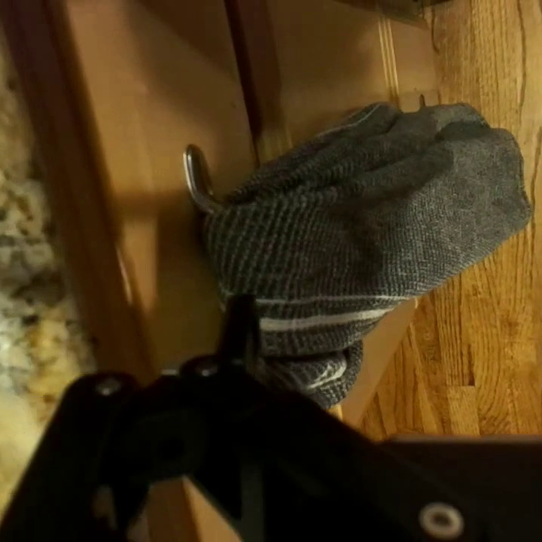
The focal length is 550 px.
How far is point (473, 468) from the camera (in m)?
0.089
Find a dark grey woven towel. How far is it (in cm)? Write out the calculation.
Location: (370, 213)
Opposite edges: (289, 152), (422, 293)
Apparent span = √((422 − 289)² + (293 − 152)²) = 194 px
True span ≈ 10.7 cm
Distance = focal length × true span ÷ apparent span = 550 × 10.7 ÷ 194 = 30.3 cm
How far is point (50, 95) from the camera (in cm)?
15.9
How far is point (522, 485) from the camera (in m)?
0.086
